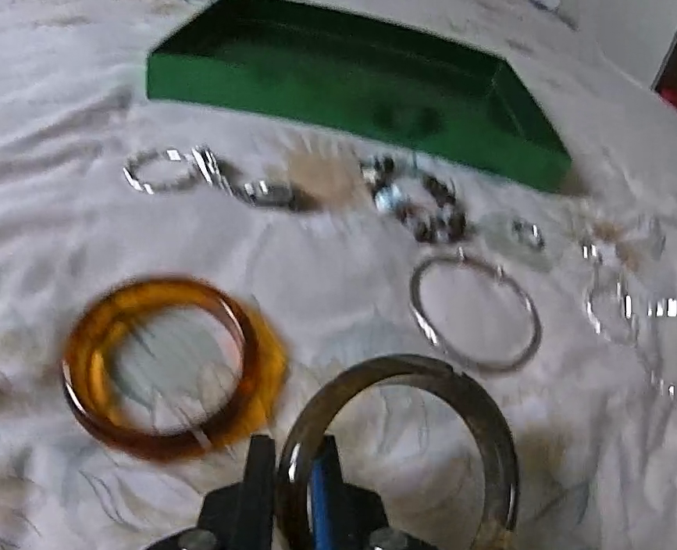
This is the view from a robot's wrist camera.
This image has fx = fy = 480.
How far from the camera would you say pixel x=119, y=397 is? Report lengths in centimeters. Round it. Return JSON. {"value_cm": 16}
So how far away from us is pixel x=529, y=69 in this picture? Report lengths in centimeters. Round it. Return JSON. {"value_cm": 57}
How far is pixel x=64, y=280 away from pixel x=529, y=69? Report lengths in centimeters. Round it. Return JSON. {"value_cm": 61}
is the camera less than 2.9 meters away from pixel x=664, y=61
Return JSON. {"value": true}
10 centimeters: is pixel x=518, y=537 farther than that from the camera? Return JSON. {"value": true}
